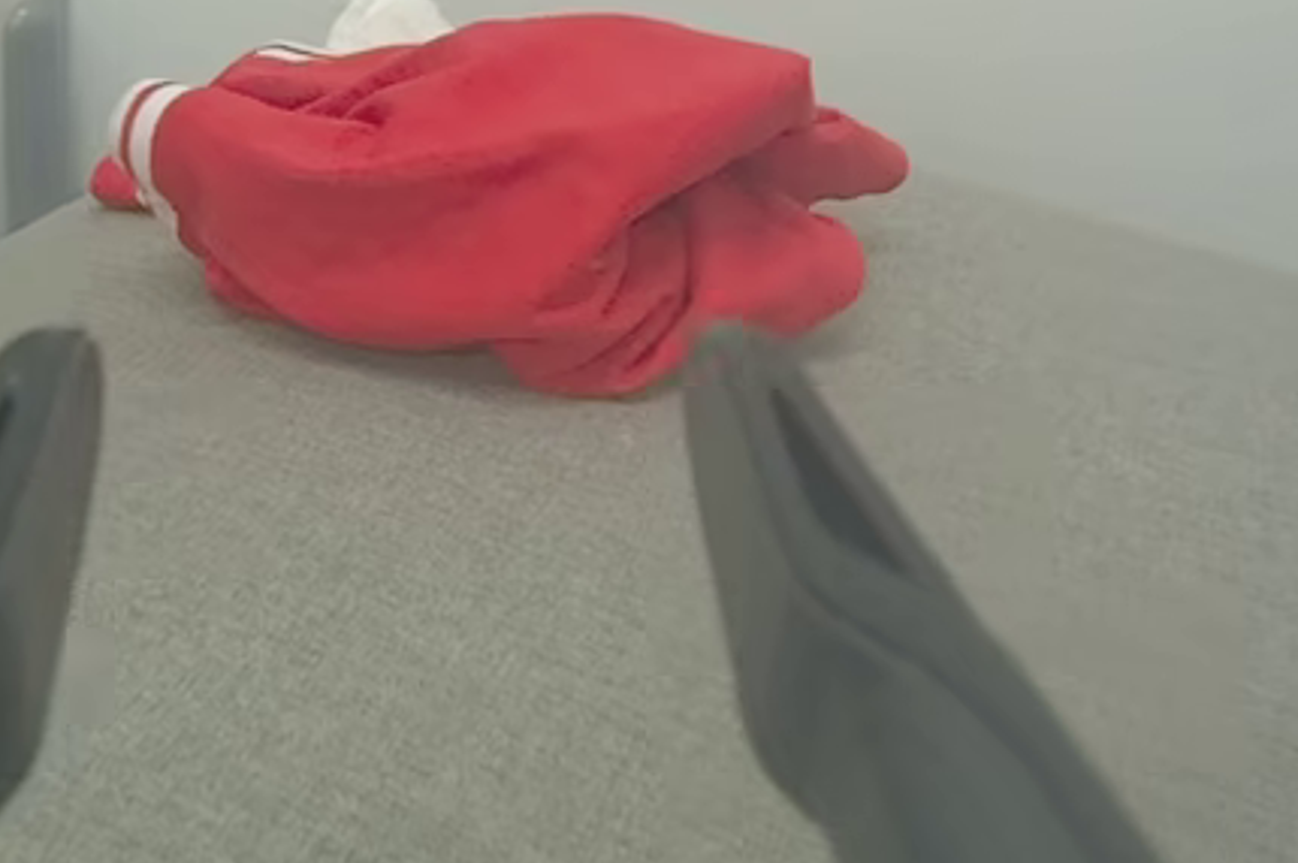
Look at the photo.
Give me the longest visible dimension of the red garment. Report lengths in cm. Leave out the unit.
Answer: 19.4
